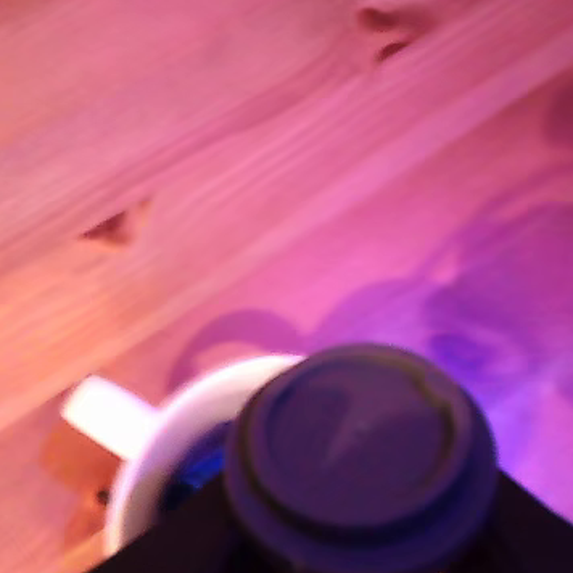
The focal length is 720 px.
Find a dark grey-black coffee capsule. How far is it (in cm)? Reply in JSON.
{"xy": [362, 454], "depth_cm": 8.7}
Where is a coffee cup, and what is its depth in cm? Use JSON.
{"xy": [155, 448], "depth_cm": 17.3}
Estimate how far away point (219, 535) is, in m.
0.089
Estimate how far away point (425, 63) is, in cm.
31.1
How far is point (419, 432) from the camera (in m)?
0.090
